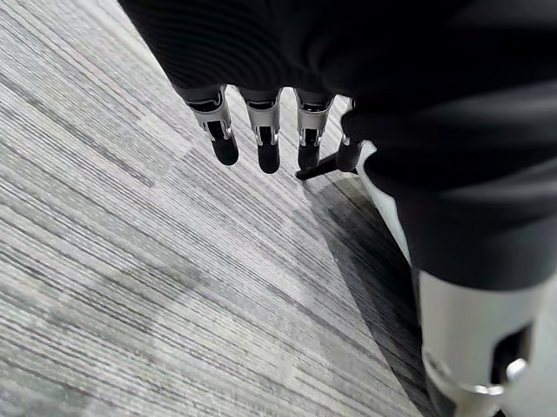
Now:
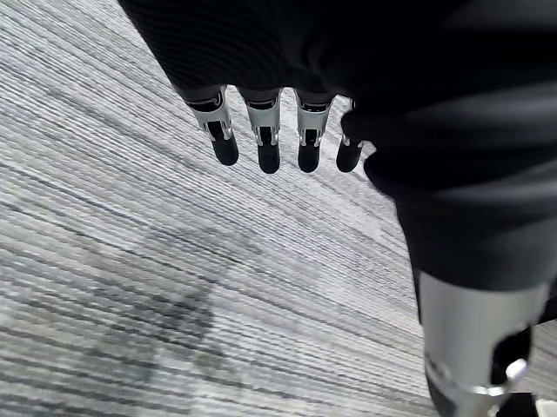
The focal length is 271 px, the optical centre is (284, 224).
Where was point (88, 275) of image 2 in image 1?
out of view
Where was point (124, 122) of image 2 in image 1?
[0, 244]
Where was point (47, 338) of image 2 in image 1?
out of view
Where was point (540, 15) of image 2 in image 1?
on the gripper
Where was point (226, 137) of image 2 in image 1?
on the gripper
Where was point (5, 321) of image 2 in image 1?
out of view
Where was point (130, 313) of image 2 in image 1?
out of view
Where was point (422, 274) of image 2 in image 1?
on the gripper
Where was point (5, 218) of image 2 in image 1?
out of view
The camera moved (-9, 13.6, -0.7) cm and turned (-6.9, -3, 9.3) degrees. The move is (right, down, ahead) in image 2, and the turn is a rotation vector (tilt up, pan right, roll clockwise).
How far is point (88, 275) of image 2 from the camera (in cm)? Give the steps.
In image 1: out of view, so can't triangulate
Depth ≈ 20.8 cm
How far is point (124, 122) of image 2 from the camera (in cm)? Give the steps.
In image 1: (0, 244)
Lens distortion: small
Without the rotation = (0, 244) rotated by (6.9, 3, -9.3) degrees = (35, 253)
Parallax in y = 253 - 122 = 131 px
Pixels from centre = 253 - 224 = 29 px
Depth = (focal length · move down - pixels from centre · move ahead) / parallax = (271 · 13.6 - 29 · (-0.7)) / 131 = (3685.6 - (-20.3)) / 131 = 3705.9 / 131 = 28.3 cm
